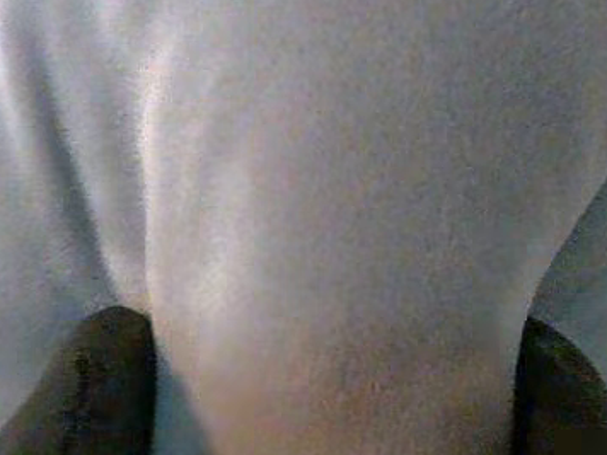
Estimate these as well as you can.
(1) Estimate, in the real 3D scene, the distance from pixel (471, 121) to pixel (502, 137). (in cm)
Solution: Approximately 0.4 centimeters
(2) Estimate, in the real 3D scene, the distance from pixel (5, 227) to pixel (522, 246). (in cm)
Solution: Approximately 7.1 centimeters
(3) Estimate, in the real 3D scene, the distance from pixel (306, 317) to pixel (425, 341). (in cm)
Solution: Approximately 1.3 centimeters
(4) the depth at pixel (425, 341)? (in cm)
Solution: Approximately 7.2 centimeters
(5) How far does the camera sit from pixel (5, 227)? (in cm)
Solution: Approximately 9.9 centimeters
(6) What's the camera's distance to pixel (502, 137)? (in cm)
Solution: Approximately 7.1 centimeters
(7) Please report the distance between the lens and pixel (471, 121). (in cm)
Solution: Approximately 7.0 centimeters
